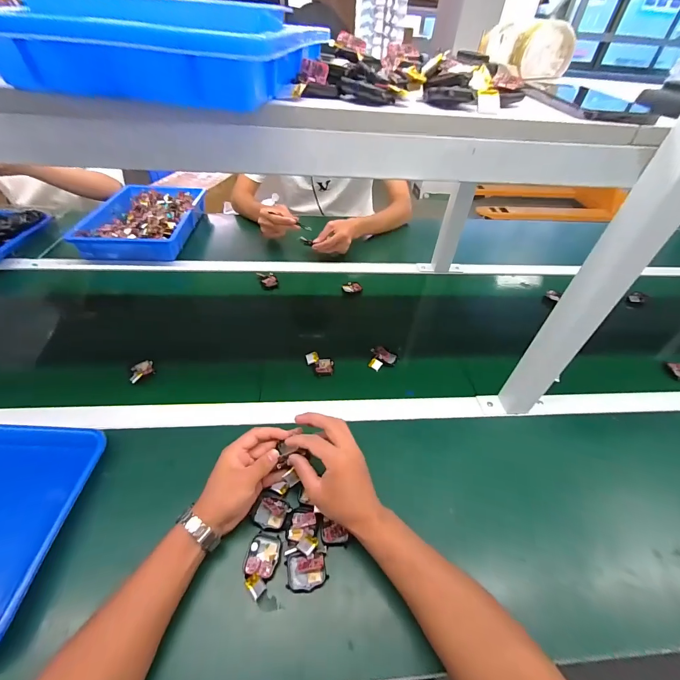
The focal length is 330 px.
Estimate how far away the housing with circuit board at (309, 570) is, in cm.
39.0
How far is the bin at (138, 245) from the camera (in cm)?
93.7
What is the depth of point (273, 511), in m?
0.425
